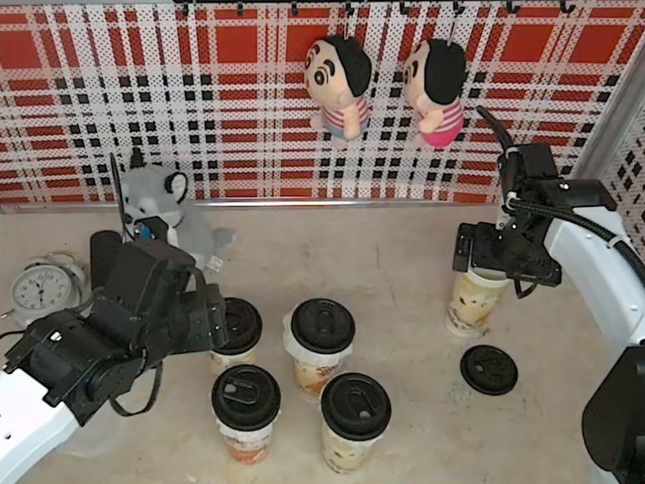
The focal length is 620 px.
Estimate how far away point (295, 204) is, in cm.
127.3
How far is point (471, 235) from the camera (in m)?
0.862
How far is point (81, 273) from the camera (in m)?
1.078
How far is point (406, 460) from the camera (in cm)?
92.6
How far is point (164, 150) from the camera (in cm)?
119.2
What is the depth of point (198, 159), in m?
1.217
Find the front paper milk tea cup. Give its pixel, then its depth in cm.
(222, 361), 85.0 cm
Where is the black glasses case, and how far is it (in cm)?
(105, 249), 115.6 cm
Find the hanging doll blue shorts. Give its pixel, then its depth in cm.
(338, 69), 92.9 cm
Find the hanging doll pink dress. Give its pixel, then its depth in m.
(436, 73), 0.935 m
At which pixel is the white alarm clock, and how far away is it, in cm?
(51, 284), 106.4 cm
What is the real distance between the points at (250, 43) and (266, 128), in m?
0.186
